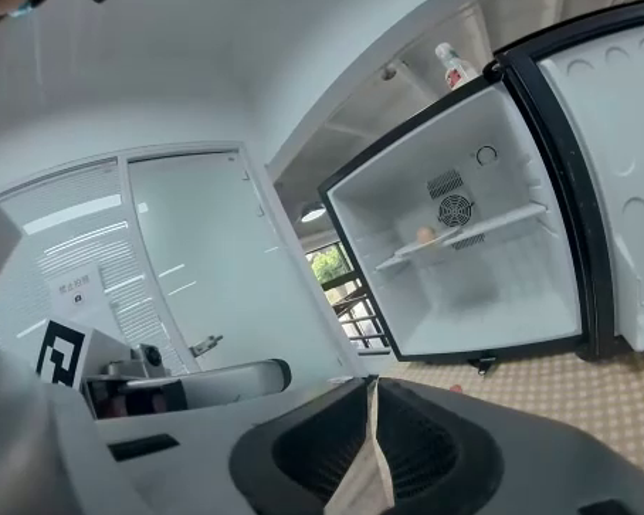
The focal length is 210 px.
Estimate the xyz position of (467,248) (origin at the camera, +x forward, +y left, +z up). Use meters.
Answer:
(0.472, -0.372, 0.028)

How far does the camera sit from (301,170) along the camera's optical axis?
3502 millimetres

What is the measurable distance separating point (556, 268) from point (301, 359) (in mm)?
1655

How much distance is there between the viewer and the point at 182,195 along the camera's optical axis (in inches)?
57.86

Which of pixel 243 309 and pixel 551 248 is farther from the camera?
pixel 243 309

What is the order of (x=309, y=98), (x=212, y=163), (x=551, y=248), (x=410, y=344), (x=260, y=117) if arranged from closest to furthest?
(x=551, y=248), (x=410, y=344), (x=309, y=98), (x=212, y=163), (x=260, y=117)

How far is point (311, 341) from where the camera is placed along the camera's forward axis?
5.502 feet

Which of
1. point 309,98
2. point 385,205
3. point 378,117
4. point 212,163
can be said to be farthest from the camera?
point 378,117

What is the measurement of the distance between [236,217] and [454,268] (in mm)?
1592

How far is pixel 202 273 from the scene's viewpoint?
55.36 inches

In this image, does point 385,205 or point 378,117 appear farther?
point 378,117

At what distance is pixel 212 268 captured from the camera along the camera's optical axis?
1.455 meters

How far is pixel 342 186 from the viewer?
1.471 feet

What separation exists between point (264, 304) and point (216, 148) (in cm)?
132.1

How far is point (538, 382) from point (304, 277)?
1646mm

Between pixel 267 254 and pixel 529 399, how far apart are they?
173.0 centimetres

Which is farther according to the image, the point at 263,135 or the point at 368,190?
the point at 263,135

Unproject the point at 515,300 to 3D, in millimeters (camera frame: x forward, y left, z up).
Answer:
(371, -454, -97)

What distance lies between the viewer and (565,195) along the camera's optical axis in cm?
15.9

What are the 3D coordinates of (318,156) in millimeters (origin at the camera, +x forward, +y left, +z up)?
(3538, 103, 1705)

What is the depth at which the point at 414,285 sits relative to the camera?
1.862ft

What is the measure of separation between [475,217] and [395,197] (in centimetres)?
23.0

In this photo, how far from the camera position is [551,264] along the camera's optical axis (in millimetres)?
290
